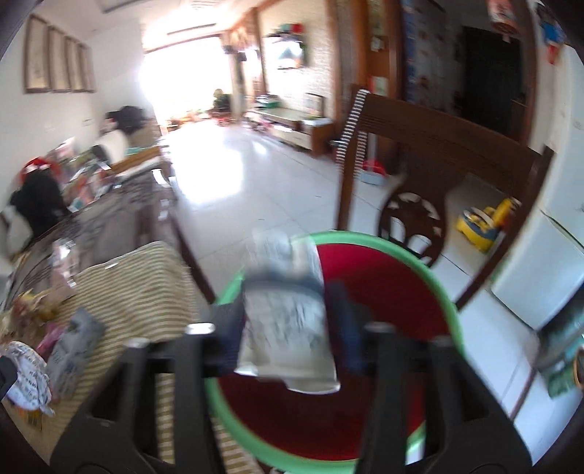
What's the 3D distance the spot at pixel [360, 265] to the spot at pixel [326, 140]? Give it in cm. approx. 240.7 cm
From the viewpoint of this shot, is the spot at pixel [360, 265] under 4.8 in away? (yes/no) no
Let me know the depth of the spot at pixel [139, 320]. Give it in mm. approx. 227 mm
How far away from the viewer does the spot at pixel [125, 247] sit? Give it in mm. approx. 350 mm
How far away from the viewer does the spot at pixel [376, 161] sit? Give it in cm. approx. 190.9 cm
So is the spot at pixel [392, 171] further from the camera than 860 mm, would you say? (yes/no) yes
